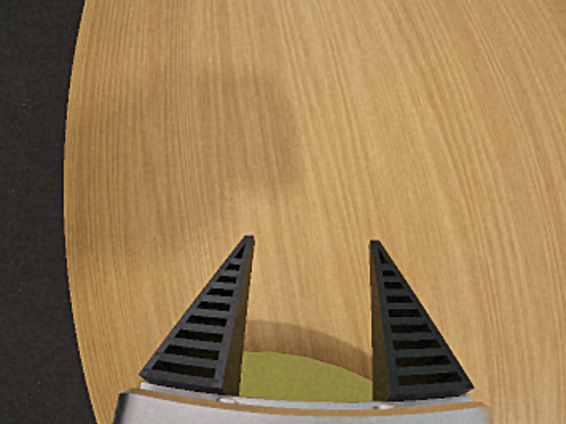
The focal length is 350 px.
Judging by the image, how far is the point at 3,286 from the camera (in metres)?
0.47

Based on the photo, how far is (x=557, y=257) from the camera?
6.78 inches

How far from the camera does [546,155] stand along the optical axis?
181 mm

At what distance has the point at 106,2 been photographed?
0.33 meters

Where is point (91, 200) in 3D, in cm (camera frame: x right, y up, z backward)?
(-17.1, 1.0, -28.4)

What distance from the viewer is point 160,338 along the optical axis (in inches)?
9.69

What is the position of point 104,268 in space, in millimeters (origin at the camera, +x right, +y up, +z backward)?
(-151, -48, -270)

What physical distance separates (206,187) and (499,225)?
0.651 ft

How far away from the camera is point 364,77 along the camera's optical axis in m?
0.23

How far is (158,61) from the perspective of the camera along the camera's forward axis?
28.2cm

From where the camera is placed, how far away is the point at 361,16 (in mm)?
231

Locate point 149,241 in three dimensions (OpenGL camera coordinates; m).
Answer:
(-0.103, -0.023, -0.259)

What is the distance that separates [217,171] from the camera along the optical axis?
24.8 cm
